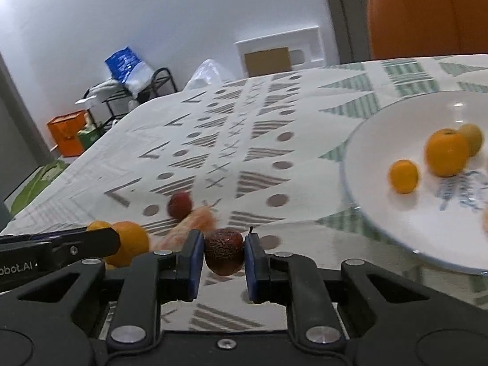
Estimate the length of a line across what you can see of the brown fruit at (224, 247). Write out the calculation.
Actual span: about 1.9 cm
Edges: (224, 228), (224, 276)
Span in pixels = 276 - 228 = 48 px
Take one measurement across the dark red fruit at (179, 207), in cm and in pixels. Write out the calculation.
Actual span: about 2.6 cm
Edges: (174, 218), (187, 192)
Span in pixels = sqrt((187 - 174)^2 + (218 - 192)^2) = 29 px
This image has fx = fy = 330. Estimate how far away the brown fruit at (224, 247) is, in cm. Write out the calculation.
Distance from the camera = focal length * actual span / span in pixels = 330 * 1.9 / 48 = 13.1 cm
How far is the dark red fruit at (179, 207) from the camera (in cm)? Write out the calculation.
Distance from the camera = focal length * actual span / span in pixels = 330 * 2.6 / 29 = 29.6 cm
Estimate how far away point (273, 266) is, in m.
0.099
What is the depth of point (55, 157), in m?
2.635
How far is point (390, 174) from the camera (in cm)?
22.5
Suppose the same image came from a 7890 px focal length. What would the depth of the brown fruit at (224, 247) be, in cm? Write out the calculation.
Distance from the camera = focal length * actual span / span in pixels = 7890 * 1.9 / 48 = 312.3 cm
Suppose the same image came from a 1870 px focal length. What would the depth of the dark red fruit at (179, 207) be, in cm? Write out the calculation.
Distance from the camera = focal length * actual span / span in pixels = 1870 * 2.6 / 29 = 167.7 cm
